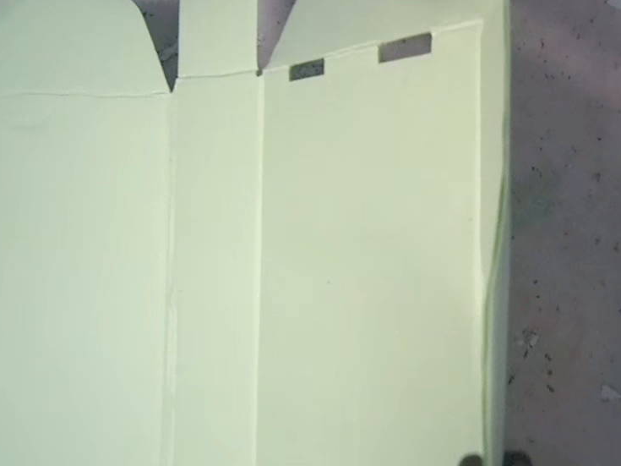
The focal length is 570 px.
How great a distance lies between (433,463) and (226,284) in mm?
82

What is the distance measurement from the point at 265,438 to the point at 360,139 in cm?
8.0

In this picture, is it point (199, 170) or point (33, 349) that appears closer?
point (199, 170)

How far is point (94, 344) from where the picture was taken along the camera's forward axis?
0.22 metres

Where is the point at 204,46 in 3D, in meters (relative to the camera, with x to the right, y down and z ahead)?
(-0.032, -0.057, 0.198)

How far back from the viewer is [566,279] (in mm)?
189

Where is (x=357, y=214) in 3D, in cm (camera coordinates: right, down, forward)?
(1.3, -0.4, 14.7)

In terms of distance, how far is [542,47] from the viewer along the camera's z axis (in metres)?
0.20

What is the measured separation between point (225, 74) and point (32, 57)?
8.1 centimetres

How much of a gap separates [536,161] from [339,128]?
0.09m

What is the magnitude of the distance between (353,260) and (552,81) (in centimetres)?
11.3

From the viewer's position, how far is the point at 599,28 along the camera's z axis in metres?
0.20

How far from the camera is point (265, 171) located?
6.87 inches

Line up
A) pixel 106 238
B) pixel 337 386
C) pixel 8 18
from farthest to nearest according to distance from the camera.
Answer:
pixel 8 18, pixel 106 238, pixel 337 386

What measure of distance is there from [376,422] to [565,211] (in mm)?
102

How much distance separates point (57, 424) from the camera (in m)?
0.23

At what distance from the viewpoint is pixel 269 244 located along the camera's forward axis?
172 mm

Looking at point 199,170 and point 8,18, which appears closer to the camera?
point 199,170

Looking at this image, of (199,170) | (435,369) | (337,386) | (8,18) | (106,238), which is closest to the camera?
(435,369)

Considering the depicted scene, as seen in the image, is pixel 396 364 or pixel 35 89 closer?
pixel 396 364

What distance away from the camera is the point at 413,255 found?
5.23 inches

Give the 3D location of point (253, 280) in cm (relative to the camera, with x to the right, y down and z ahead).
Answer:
(-1.4, 1.2, 17.7)

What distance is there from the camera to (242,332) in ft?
0.59
